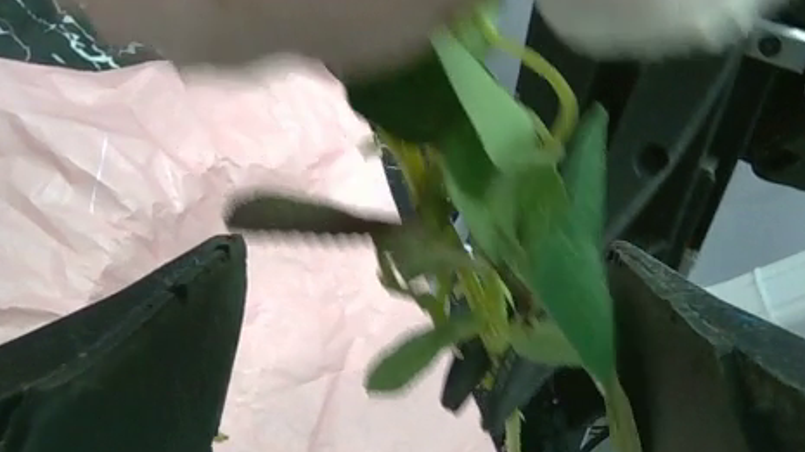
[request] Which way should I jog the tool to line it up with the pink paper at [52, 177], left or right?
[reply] Left.
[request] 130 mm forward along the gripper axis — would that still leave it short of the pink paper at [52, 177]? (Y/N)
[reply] Y.
